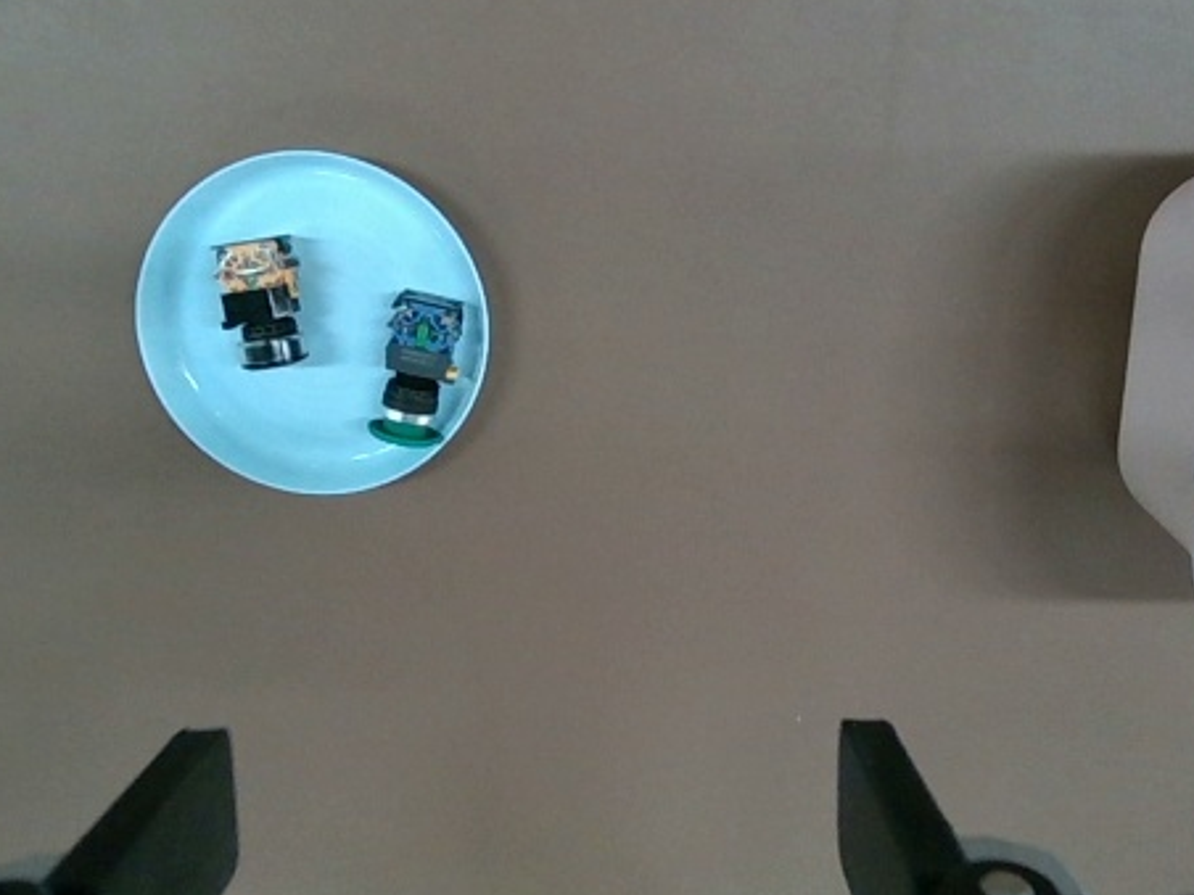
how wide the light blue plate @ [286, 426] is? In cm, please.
18.4 cm
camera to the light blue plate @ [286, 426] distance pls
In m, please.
0.563 m
